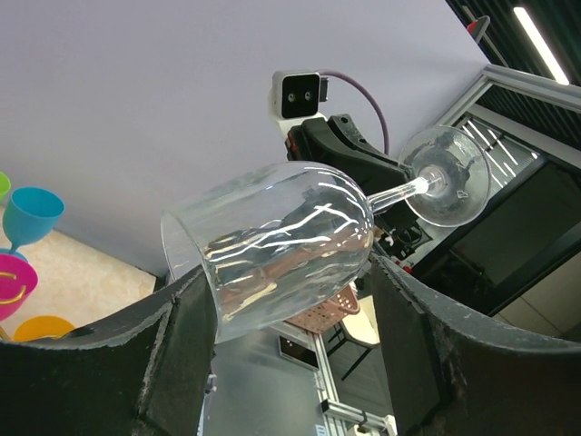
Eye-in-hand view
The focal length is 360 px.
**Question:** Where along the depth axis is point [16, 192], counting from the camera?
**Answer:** In this image, the depth of point [16, 192] is roughly 61.8 centimetres.

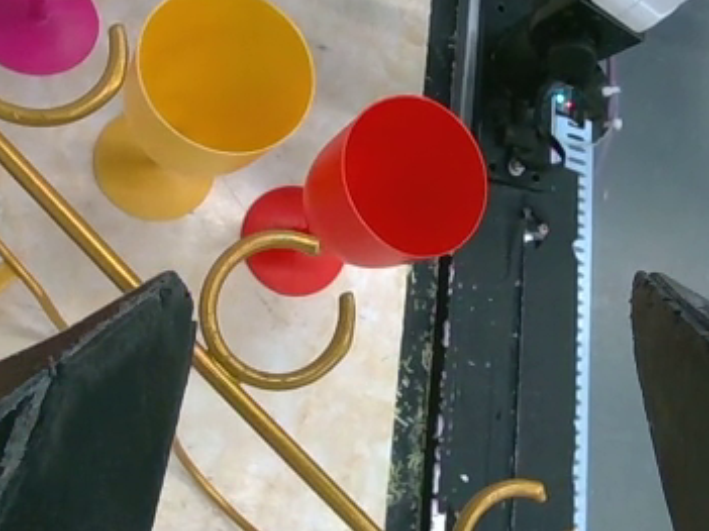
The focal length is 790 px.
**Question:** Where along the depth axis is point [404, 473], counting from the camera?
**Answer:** In this image, the depth of point [404, 473] is roughly 55.0 centimetres.

